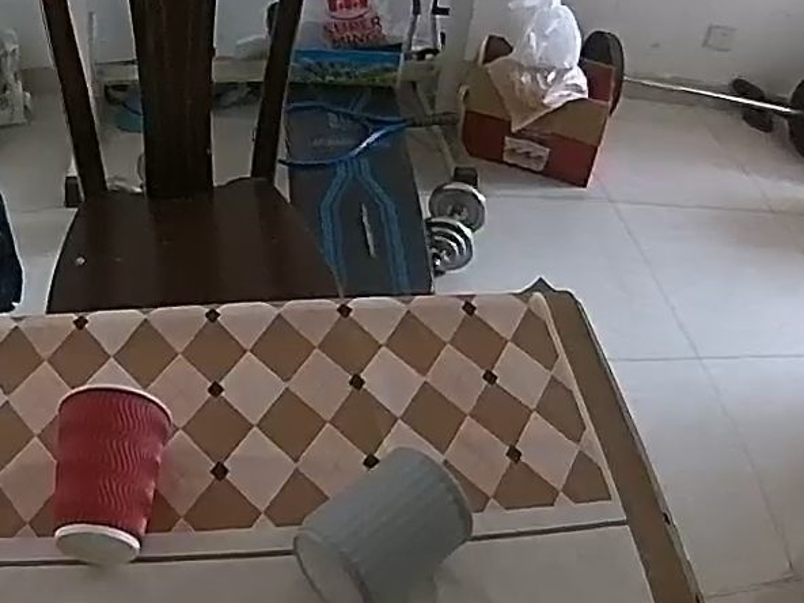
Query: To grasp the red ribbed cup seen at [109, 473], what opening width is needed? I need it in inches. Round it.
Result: The red ribbed cup seen at [109, 473]: about 3 in.
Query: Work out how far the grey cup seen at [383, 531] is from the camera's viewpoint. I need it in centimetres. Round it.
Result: The grey cup seen at [383, 531] sits about 54 cm away.
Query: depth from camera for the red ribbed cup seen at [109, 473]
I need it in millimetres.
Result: Roughly 580 mm from the viewpoint.
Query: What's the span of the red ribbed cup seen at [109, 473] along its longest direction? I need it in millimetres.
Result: Around 131 mm long.
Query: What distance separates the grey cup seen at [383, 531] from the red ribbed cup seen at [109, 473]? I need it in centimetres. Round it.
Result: Looks like 20 cm.
